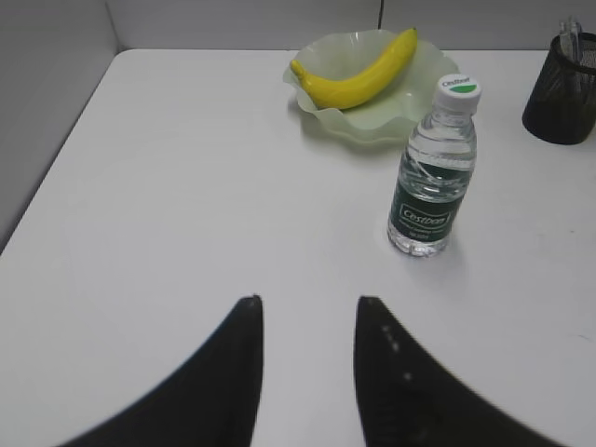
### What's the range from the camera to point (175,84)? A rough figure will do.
About 25 in

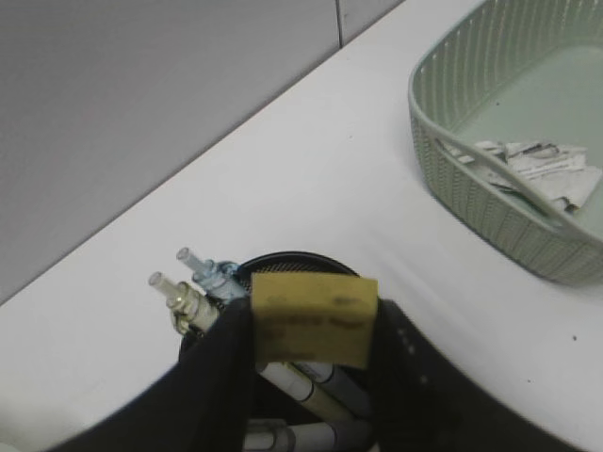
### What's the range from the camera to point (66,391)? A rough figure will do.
About 11 in

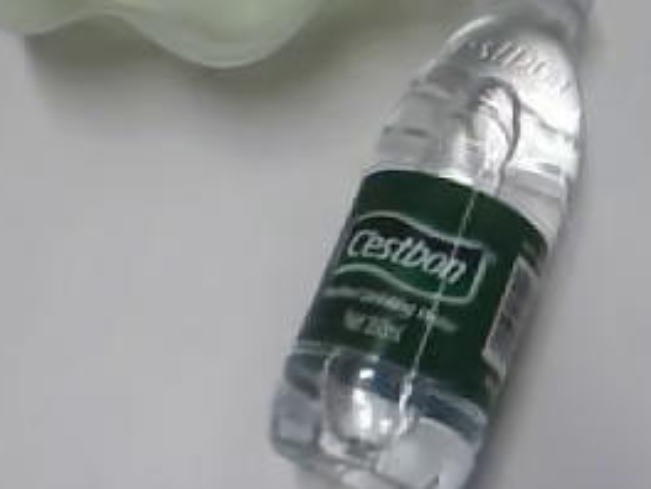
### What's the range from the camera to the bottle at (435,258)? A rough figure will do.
About 13 in

